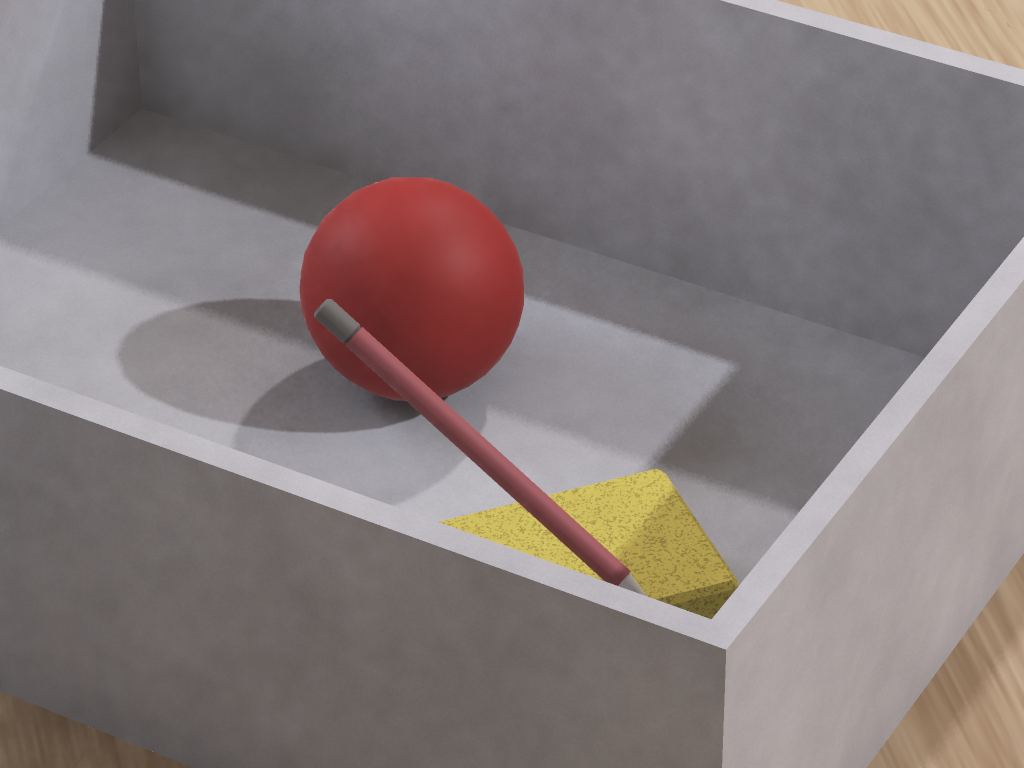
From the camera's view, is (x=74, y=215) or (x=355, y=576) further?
(x=74, y=215)

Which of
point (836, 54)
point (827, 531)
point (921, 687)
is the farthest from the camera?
point (836, 54)

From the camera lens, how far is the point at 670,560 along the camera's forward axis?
3.816 ft

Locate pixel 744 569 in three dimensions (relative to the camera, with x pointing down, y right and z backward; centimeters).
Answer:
(5.9, 7.3, -121.0)

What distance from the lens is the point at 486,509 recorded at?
48.62 inches

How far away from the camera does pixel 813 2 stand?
4.897 ft

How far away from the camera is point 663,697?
1.021 metres

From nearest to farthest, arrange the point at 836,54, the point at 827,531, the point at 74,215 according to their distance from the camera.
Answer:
the point at 827,531 → the point at 836,54 → the point at 74,215

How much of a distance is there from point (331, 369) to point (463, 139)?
10.9 cm

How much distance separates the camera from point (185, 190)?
1.384 metres

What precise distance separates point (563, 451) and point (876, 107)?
0.500 feet

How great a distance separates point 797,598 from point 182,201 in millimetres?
412

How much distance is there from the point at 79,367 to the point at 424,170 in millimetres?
154

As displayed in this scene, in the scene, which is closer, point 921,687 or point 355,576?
point 355,576

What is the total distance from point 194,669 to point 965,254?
1.025ft

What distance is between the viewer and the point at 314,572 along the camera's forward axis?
41.98 inches

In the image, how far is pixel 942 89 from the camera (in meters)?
1.236

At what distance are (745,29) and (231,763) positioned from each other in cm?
30.9

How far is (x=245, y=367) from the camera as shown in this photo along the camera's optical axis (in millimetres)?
1298

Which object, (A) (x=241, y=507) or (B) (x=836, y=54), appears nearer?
(A) (x=241, y=507)

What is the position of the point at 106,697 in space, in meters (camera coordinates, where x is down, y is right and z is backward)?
(0.094, -0.121, -1.145)

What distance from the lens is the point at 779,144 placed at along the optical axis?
128.2 cm

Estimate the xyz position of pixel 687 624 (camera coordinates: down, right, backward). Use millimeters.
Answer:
(63, 46, -1008)
